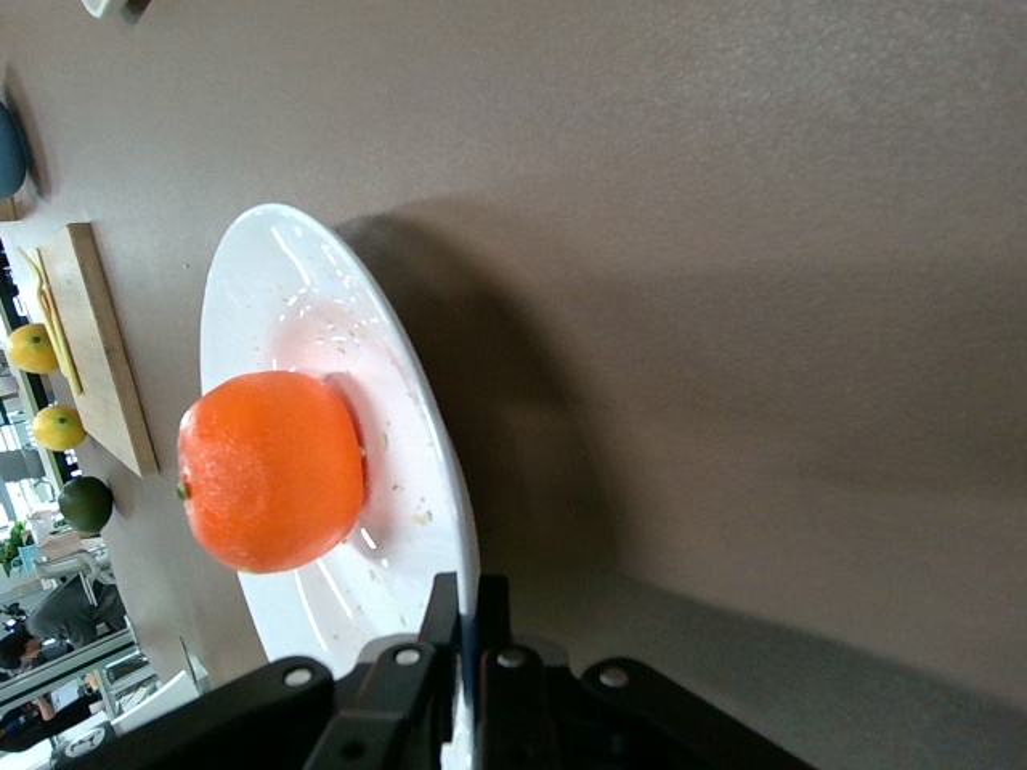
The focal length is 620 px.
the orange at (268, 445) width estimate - 58 mm
